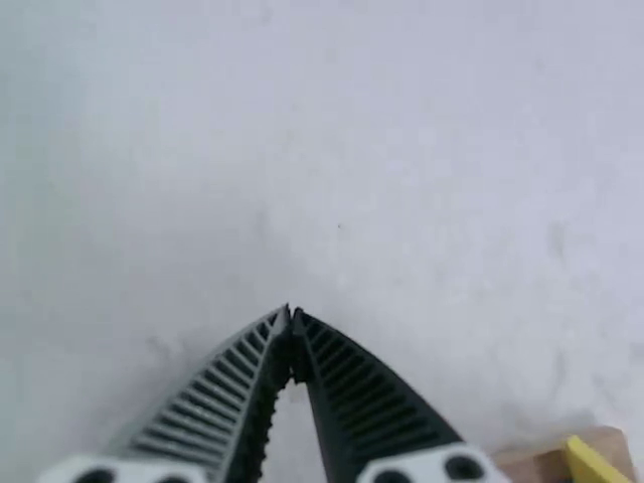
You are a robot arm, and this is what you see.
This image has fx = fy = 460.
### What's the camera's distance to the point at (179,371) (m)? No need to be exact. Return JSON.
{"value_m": 0.14}

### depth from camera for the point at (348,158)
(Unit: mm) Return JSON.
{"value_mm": 157}

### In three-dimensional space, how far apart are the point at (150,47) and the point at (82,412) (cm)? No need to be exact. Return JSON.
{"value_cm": 12}

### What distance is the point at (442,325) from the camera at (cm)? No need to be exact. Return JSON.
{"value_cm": 15}

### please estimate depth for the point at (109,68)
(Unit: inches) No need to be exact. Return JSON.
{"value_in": 6}

